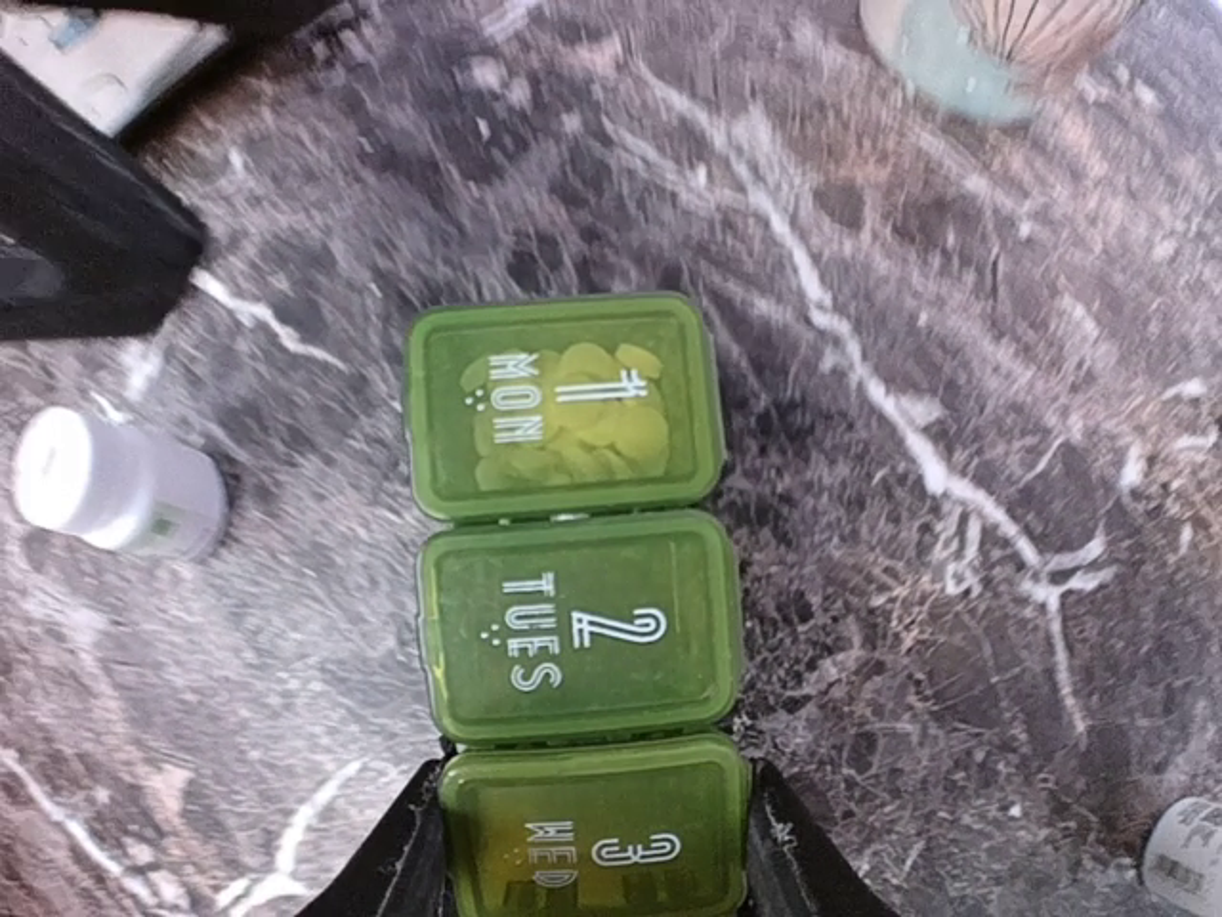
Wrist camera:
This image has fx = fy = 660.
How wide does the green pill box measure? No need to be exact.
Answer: The real-world width of the green pill box is close to 0.03 metres.
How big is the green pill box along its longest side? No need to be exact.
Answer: Judging from the image, the green pill box is about 0.04 metres long.
